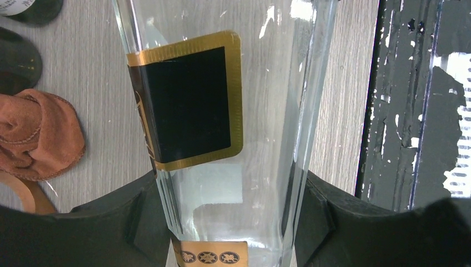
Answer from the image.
Taking the camera as the origin, where is the dark bottle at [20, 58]? Express it as x, y, z in inches along x right, y down, z forward.
(-9.2, -3.3, 10.1)
